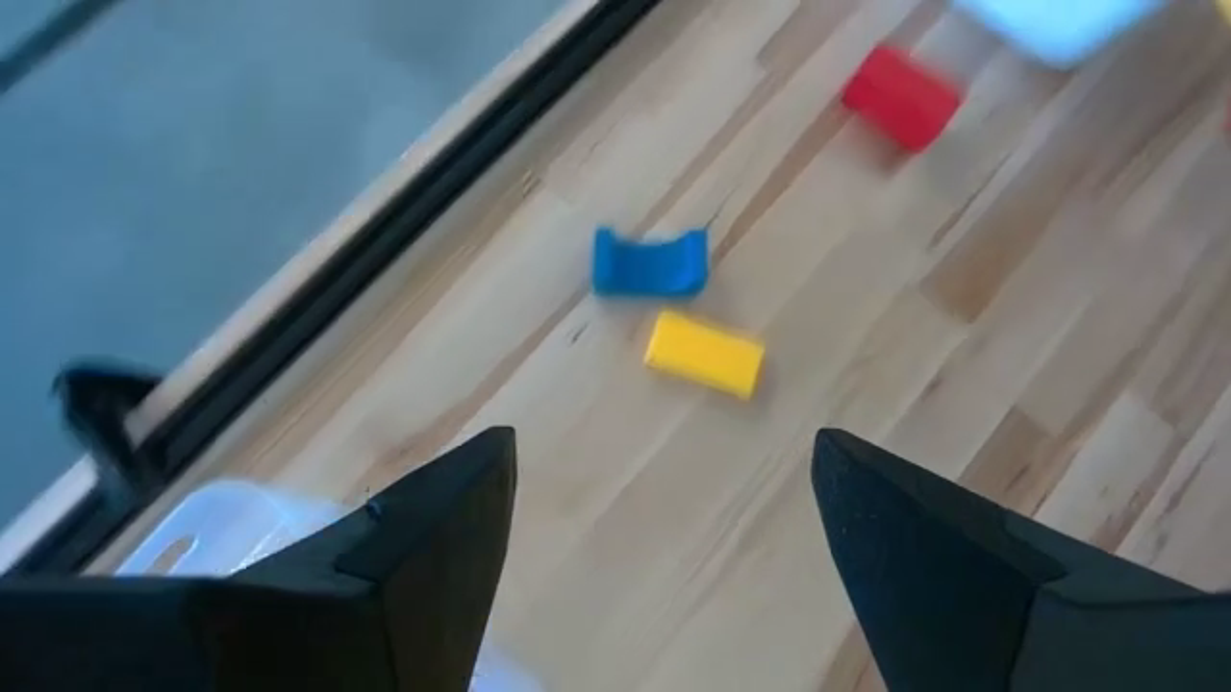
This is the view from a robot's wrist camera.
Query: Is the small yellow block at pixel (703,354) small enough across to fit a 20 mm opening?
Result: no
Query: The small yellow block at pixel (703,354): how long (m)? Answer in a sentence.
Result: The estimate for the length of the small yellow block at pixel (703,354) is 0.064 m.
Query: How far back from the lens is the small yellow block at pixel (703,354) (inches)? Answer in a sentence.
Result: From the lens, the small yellow block at pixel (703,354) is about 13.4 in away.
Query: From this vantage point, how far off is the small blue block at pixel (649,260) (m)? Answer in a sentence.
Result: The small blue block at pixel (649,260) lies at roughly 0.353 m from the camera.
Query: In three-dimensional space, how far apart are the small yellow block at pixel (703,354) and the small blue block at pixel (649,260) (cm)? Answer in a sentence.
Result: A string stretched from the small yellow block at pixel (703,354) to the small blue block at pixel (649,260) would measure 6.2 cm.
